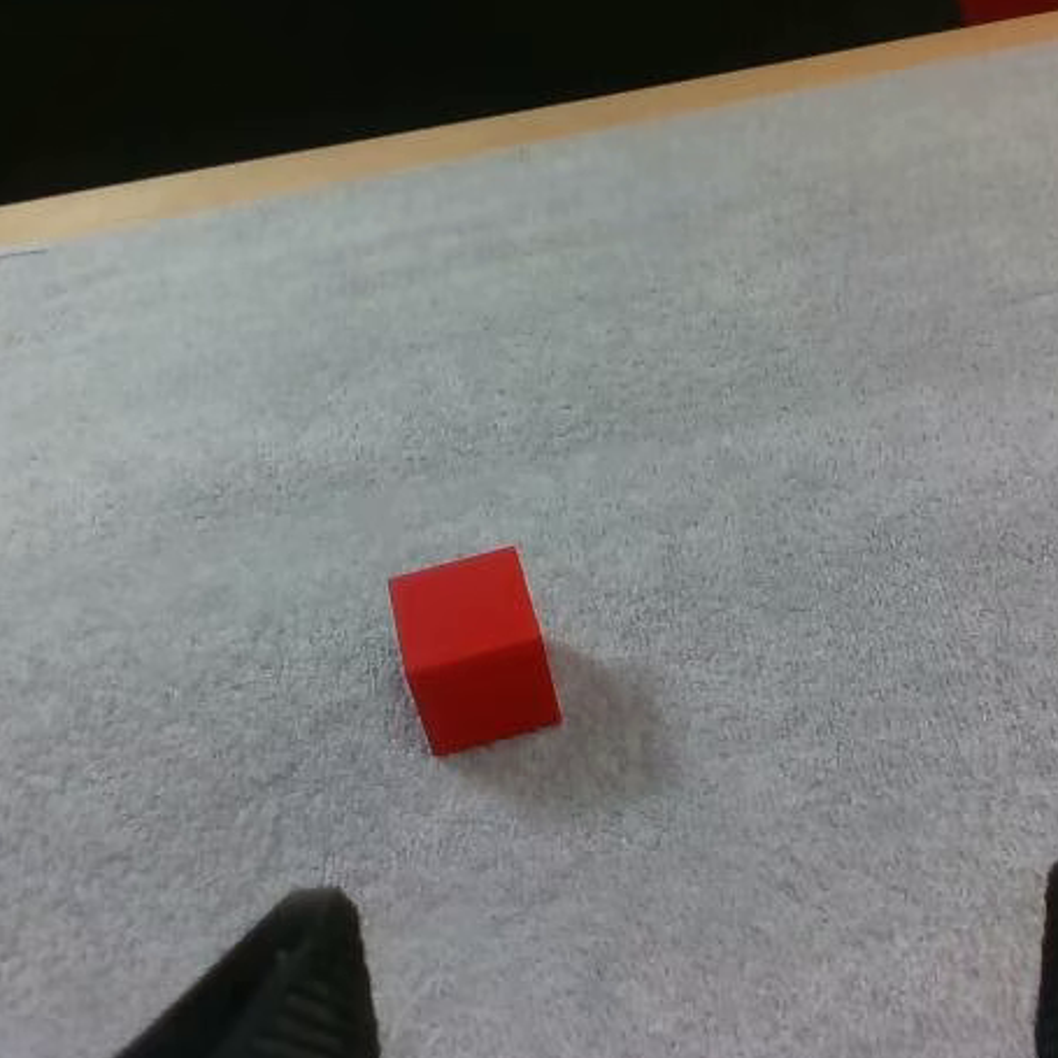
the red cube @ (463, 615), width
(in mm) A rough figure will do.
37 millimeters
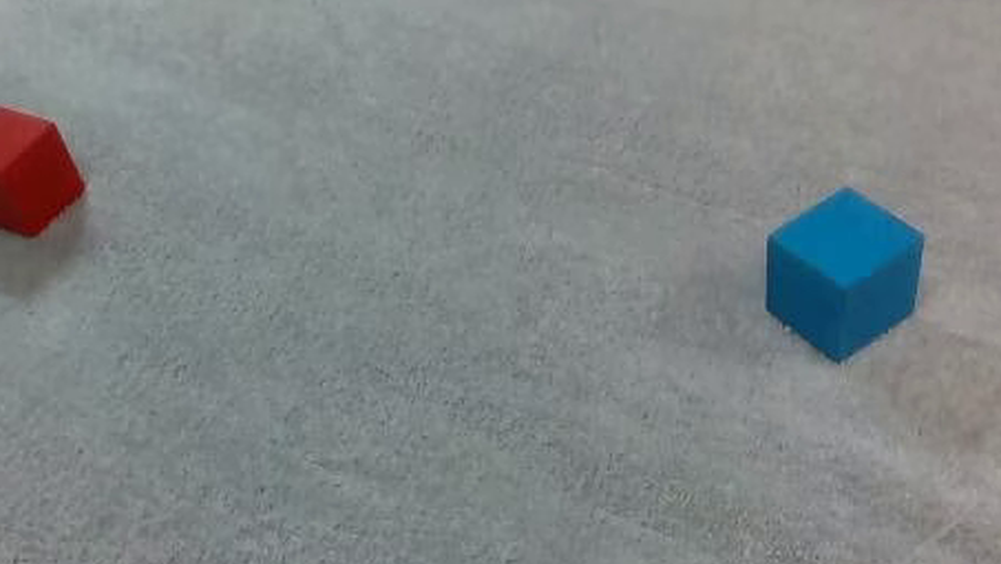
the blue cube @ (847, 262), width
(in mm) A rough figure will do.
59 millimeters
